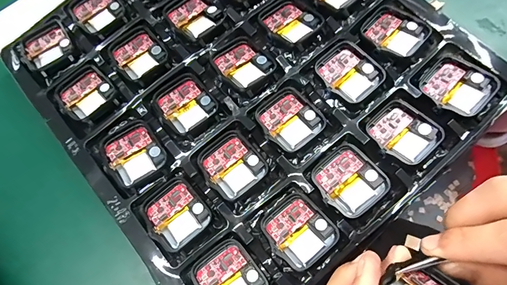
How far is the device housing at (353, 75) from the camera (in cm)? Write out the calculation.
Edges: (327, 56), (367, 96)
True size ≈ 3.9 cm
Size in pixels = √((367 − 327)² + (96 − 56)²) = 57 px
Focal length ≈ 320 px
Distance from the camera = focal length × true size / size in pixels = 320 × 3.9 / 57 = 21.9 cm
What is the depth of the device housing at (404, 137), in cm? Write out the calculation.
Edges: (377, 115), (431, 152)
True size ≈ 4.3 cm
Size in pixels = √((431 − 377)² + (152 − 115)²) = 65 px
Distance from the camera = focal length × true size / size in pixels = 320 × 4.3 / 65 = 21.2 cm
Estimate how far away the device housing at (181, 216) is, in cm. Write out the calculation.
Edges: (153, 233), (198, 197)
True size ≈ 3.7 cm
Size in pixels = √((198 − 153)² + (233 − 197)²) = 58 px
Distance from the camera = focal length × true size / size in pixels = 320 × 3.7 / 58 = 20.4 cm
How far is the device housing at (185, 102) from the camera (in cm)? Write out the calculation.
Edges: (165, 122), (205, 91)
True size ≈ 3.6 cm
Size in pixels = √((205 − 165)² + (122 − 91)²) = 51 px
Distance from the camera = focal length × true size / size in pixels = 320 × 3.6 / 51 = 22.6 cm
